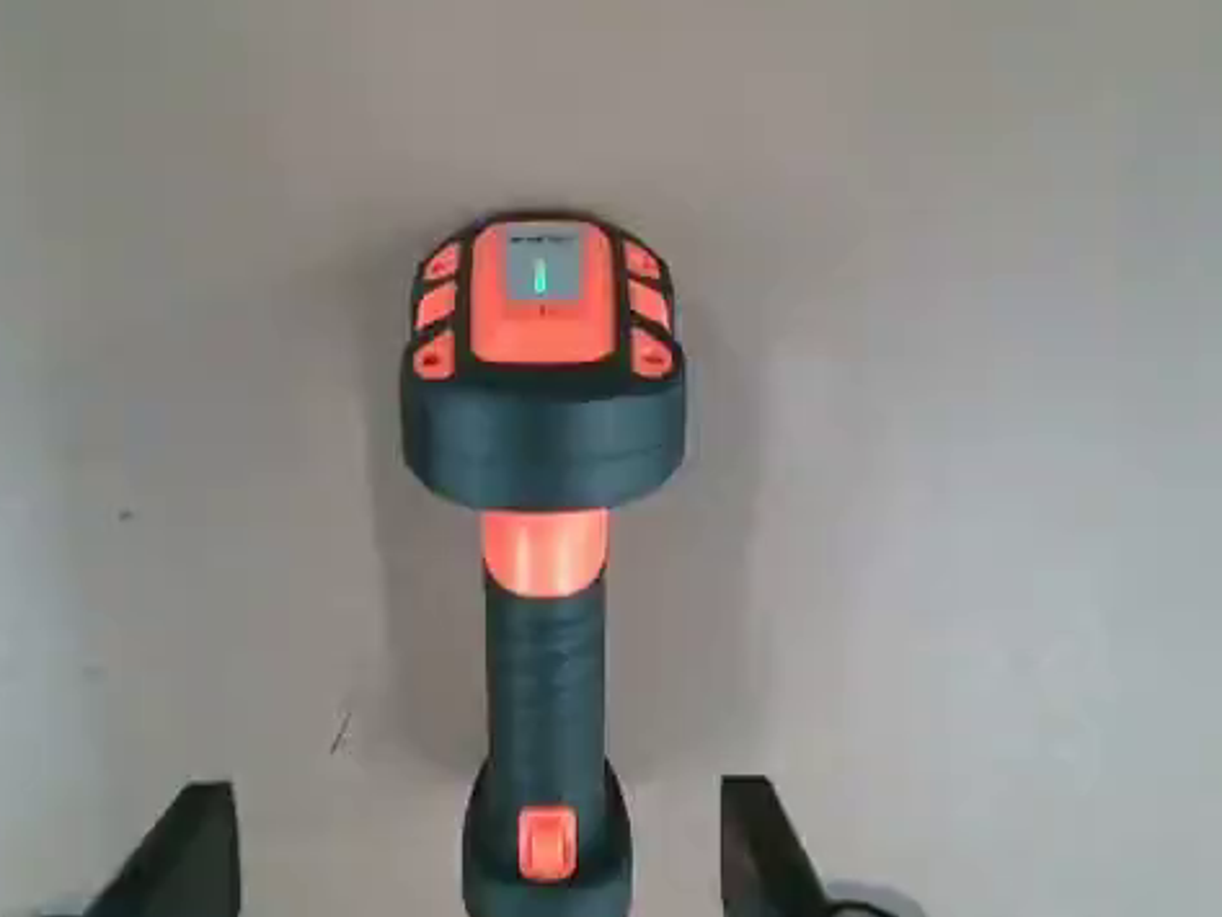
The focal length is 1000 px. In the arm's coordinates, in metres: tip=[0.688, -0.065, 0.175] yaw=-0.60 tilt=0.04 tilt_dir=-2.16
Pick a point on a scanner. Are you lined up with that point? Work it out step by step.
Scanner: pixel (541, 572)
Going straight down, the gripper lands at: (506, 615)
Error right in the picture ≈ 0.009 m
Error up in the picture ≈ 0.012 m
Picture right, in the arm's axes = (cos(yaw), sin(yaw)) = (cos(-0.60), sin(-0.60)) = (0.825, -0.565)
Picture up, in the arm's axes = (-sin(yaw), cos(yaw)) = (0.565, 0.825)
Move = error right · picture right + error up · picture up = 0.009 · (0.825, -0.565) + 0.012 · (0.565, 0.825) = (0.014, 0.005) m
New position = tip + move = (0.688, -0.065) + (0.014, 0.005) = (0.702, -0.060) m
Distance to move = √(0.014² + 0.005²) = 0.015 m
Lined up (within 0.02 m)? 0.015 < 0.02, so yes
